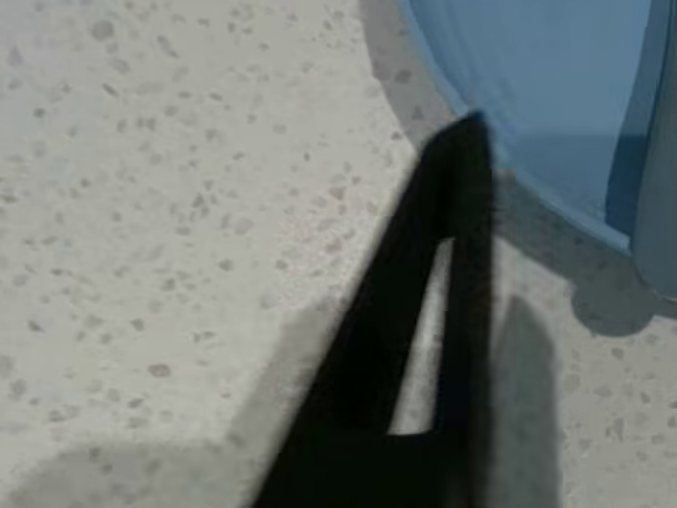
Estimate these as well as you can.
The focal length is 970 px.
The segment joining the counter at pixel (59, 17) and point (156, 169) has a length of 0.05 m.
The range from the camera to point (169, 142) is 0.24 m.
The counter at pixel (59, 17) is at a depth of 0.26 m.
